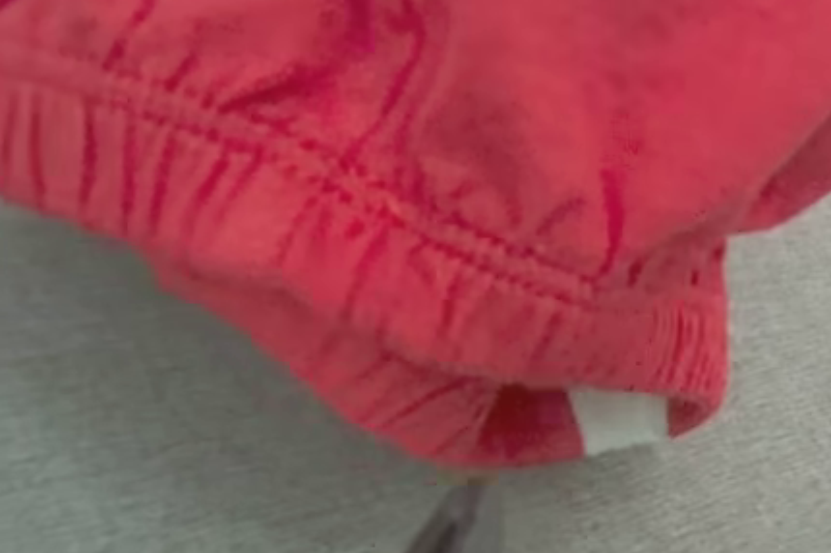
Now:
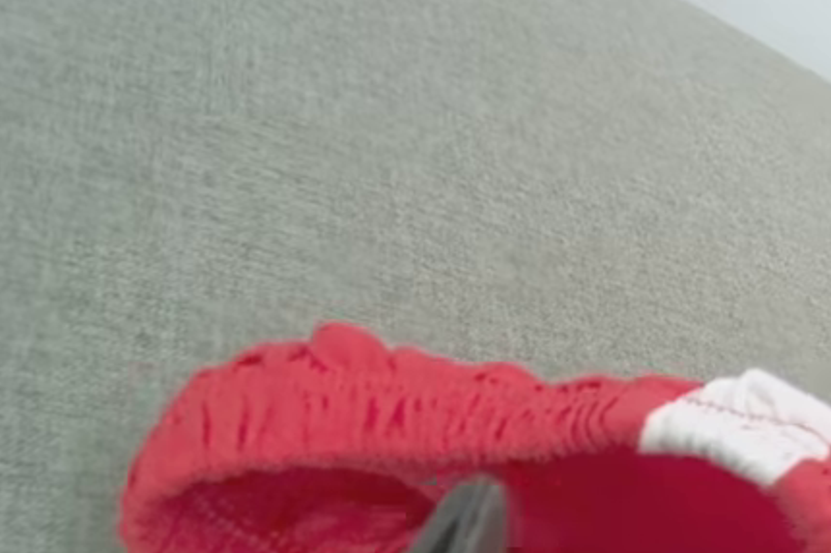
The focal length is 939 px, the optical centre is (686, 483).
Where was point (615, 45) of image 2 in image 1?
out of view
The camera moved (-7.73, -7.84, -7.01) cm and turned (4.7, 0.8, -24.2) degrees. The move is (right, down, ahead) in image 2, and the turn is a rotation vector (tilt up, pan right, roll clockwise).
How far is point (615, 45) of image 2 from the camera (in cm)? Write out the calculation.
In image 1: out of view, so can't triangulate
Depth ≈ 34.3 cm
